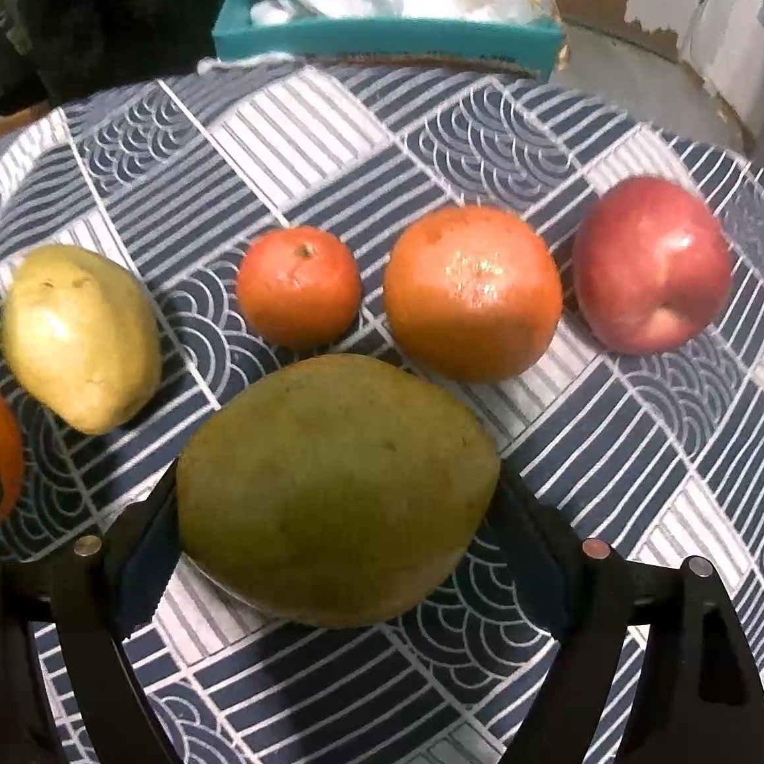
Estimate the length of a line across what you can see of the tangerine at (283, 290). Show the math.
Actual span ≈ 4.4 cm
Endpoints: (236, 298), (359, 278)
Span in the image = √((359 − 236)² + (298 − 278)²) = 125 px
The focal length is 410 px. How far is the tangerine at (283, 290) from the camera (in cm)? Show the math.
Distance from the camera = focal length × actual span ÷ span in the image = 410 × 4.4 ÷ 125 = 14.4 cm
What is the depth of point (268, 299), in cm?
13.5
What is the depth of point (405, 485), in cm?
8.3
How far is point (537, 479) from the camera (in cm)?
14.0
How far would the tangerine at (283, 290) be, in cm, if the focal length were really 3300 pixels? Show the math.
Distance from the camera = focal length × actual span ÷ span in the image = 3300 × 4.4 ÷ 125 = 116.2 cm
